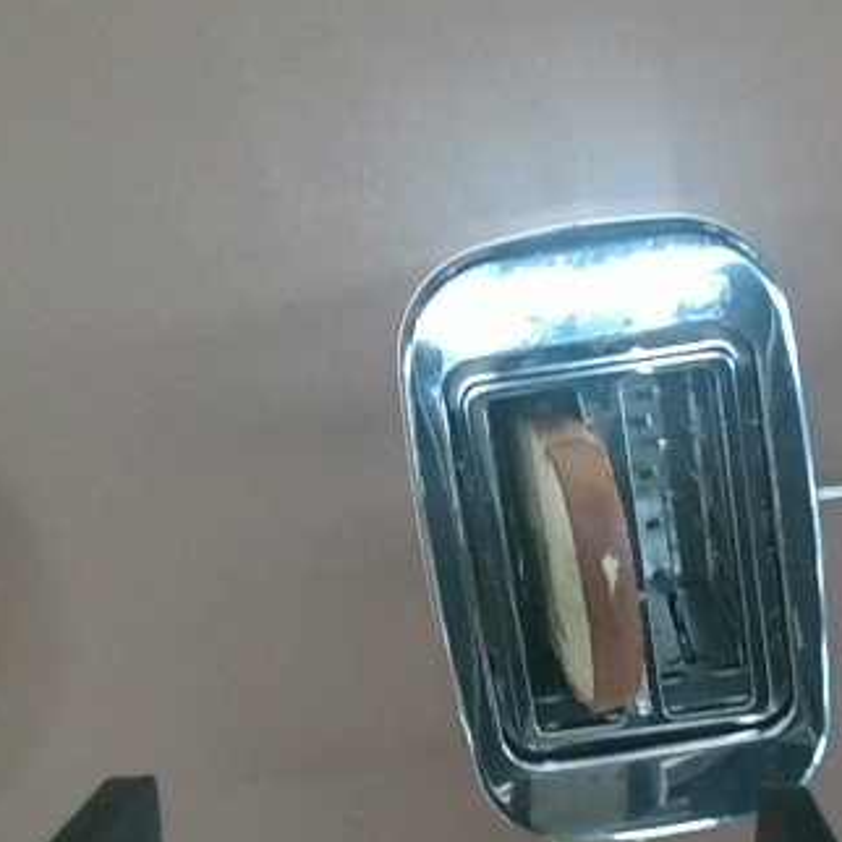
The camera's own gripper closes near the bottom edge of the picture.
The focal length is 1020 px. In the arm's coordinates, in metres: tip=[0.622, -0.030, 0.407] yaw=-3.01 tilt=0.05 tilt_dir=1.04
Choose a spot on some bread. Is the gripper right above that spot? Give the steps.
Bread: at (573, 511)
Going straight down, the gripper lands at: (521, 498)
Gap right in the picture ≈ 0.019 m
Gap up in the picture ≈ 0.007 m
Picture right, in the arm's axes = (cos(yaw), sin(yaw)) = (cos(-3.01), sin(-3.01)) = (-0.991, -0.131)
Picture up, in the arm's axes = (-sin(yaw), cos(yaw)) = (0.131, -0.991)
Move = gap right × picture right + gap up × picture up = 0.019 × (-0.991, -0.131) + 0.007 × (0.131, -0.991) = (-0.018, -0.009) m
Target = tip + move = (0.622, -0.030) + (-0.018, -0.009) = (0.604, -0.039) m
Distance to move = √((-0.018)² + (-0.009)²) = 0.02012 m
Lined up (within 0.02 m)? 0.02012 ≥ 0.02, so no
